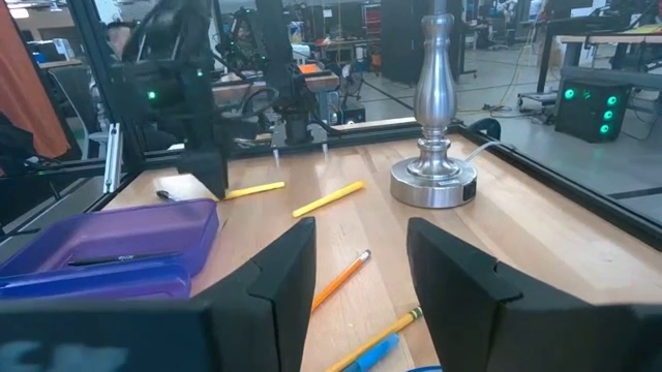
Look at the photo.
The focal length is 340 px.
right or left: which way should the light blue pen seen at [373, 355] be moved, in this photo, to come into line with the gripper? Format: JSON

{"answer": "left"}

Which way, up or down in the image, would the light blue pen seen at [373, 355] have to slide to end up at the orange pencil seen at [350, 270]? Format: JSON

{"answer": "up"}

